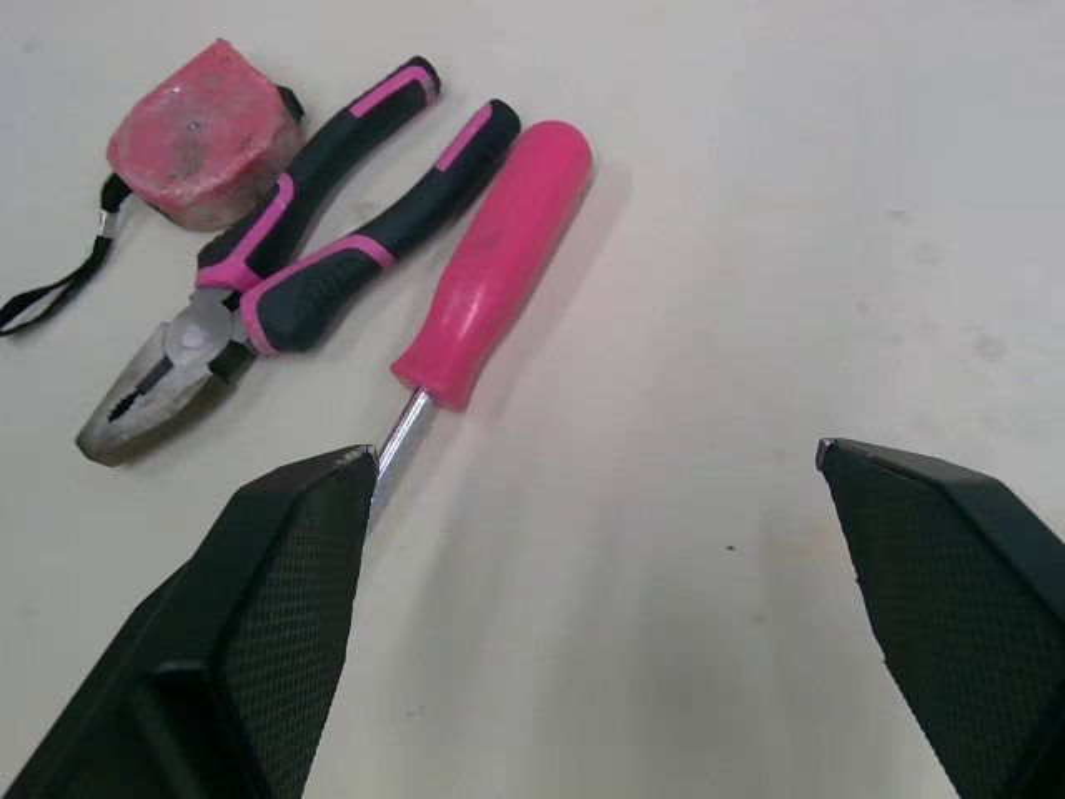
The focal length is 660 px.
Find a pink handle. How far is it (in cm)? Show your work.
Pixel: (493, 270)
Endpoints: (463, 241), (535, 282)
Size in the image = √((535 − 463)² + (282 − 241)²) = 83 px
Physical size ≈ 2.1 cm
Distance = focal length × physical size / size in the image = 660 × 2.1 / 83 = 16.7 cm
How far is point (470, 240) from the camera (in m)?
0.165
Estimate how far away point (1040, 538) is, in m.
0.065
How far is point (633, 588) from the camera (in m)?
0.141
